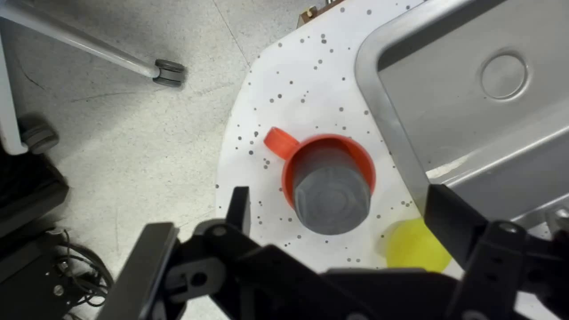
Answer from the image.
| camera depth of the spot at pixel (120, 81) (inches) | 31.0 |
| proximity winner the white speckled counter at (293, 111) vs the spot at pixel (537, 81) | white speckled counter at (293, 111) |
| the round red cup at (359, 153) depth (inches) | 8.6 |
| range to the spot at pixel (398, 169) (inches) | 9.2 |
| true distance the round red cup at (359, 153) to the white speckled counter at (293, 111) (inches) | 2.2 |
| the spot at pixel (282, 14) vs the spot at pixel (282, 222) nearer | spot at pixel (282, 222) |
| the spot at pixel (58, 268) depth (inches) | 33.4 |
